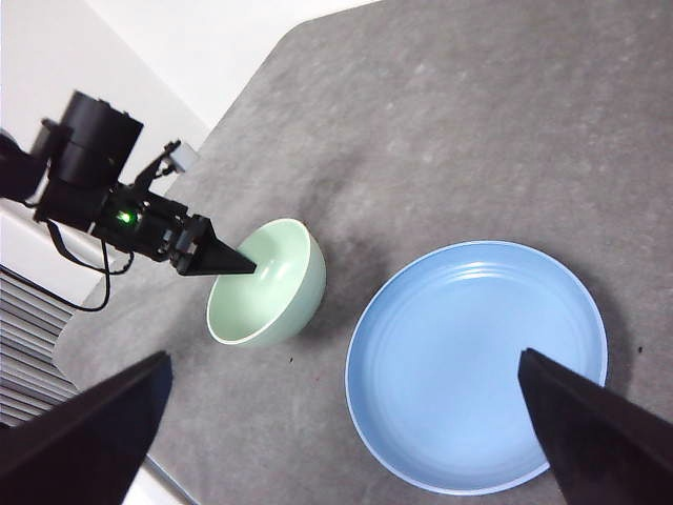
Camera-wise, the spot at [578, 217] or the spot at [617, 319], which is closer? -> the spot at [617, 319]
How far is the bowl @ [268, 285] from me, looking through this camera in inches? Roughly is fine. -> 20 inches
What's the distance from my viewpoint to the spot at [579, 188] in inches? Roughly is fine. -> 16 inches
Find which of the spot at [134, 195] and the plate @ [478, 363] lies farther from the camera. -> the spot at [134, 195]
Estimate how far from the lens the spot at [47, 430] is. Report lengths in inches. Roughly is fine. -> 3 inches
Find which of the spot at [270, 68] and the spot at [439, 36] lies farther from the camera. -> the spot at [270, 68]
